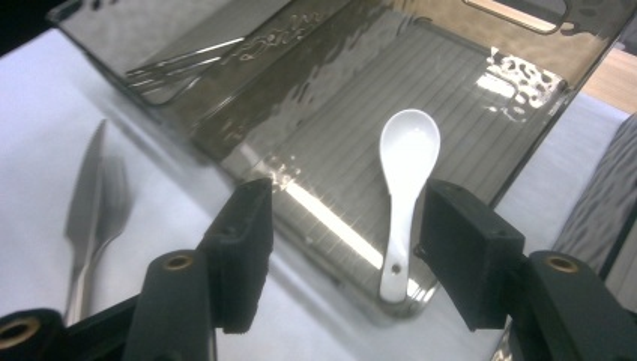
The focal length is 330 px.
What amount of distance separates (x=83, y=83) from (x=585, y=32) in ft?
1.443

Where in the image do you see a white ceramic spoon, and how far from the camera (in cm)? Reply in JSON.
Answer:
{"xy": [407, 148], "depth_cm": 23.6}

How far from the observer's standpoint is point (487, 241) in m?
0.069

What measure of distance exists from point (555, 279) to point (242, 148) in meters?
0.203

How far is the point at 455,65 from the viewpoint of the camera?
295mm

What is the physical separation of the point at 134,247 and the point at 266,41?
0.176 meters

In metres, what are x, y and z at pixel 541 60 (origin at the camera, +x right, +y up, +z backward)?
(0.192, 0.103, -0.278)

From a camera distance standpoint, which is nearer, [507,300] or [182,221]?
[507,300]

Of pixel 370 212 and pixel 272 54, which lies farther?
pixel 370 212

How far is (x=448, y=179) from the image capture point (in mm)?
243

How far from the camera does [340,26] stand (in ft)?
0.804

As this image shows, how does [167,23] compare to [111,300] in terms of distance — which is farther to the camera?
[167,23]

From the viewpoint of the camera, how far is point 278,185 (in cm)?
25.1

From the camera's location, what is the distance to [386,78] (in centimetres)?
29.3

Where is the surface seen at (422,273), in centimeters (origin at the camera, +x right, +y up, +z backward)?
(6.8, -6.0, -21.1)

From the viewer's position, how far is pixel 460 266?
0.259 ft

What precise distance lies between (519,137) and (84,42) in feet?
1.196

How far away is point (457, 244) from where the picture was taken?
80mm
